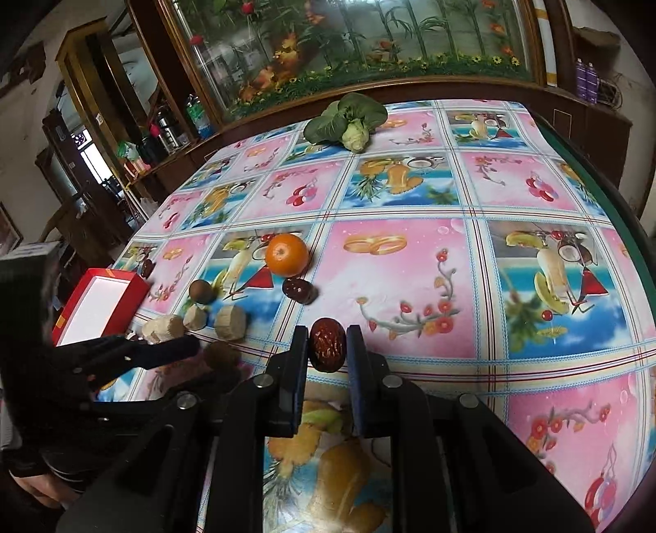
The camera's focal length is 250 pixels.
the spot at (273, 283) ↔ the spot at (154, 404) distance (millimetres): 143
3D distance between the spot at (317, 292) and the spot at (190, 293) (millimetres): 125
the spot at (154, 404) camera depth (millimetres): 94
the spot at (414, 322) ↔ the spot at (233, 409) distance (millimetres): 127
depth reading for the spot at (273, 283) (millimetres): 218
